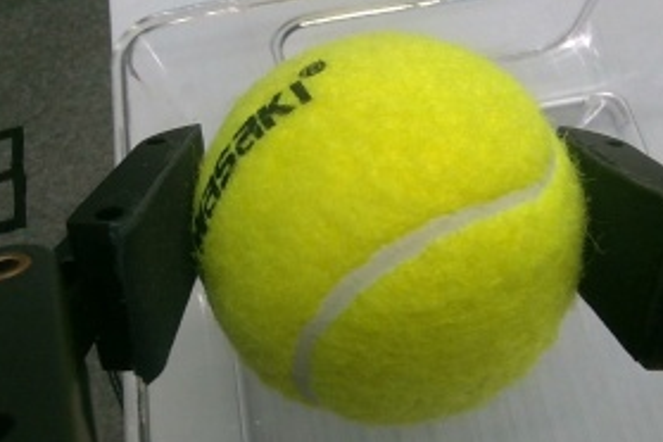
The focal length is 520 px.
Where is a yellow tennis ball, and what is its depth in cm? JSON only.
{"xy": [388, 226], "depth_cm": 7.2}
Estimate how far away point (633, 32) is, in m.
0.188
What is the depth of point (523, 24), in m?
0.190
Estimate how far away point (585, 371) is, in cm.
14.9
